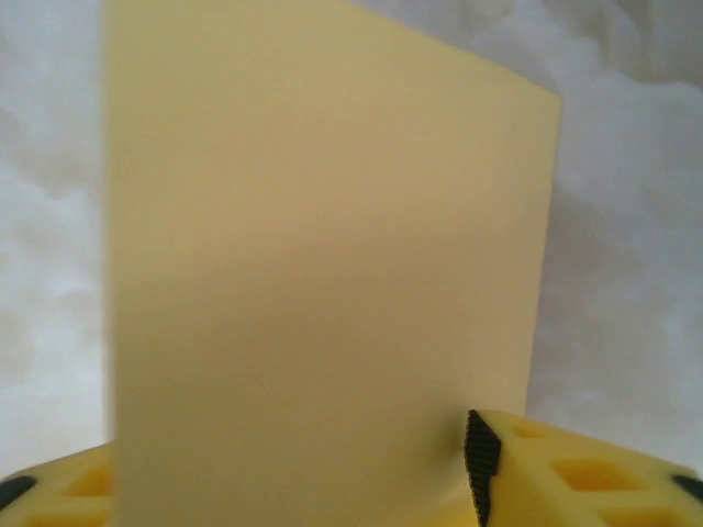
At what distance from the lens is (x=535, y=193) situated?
10.3 centimetres

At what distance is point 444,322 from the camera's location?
0.293 feet

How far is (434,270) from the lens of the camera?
3.37 inches

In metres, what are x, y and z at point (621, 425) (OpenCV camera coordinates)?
(0.072, 0.042, 0.114)

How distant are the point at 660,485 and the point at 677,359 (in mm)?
63

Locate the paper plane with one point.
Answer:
[330, 253]

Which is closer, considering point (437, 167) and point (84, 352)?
point (437, 167)

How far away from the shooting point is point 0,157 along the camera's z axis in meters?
0.12

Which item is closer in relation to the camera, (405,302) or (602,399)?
(405,302)

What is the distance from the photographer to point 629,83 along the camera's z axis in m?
0.10

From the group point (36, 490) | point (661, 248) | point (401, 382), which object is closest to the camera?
point (36, 490)

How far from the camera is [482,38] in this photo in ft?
0.34

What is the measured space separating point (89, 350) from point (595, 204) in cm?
14.1

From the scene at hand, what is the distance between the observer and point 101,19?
0.11m

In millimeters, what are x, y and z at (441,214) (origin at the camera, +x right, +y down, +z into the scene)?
(17, -10, 84)

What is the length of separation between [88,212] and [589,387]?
0.14m

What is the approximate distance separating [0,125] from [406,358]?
0.402ft

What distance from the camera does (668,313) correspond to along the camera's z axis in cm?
10.8
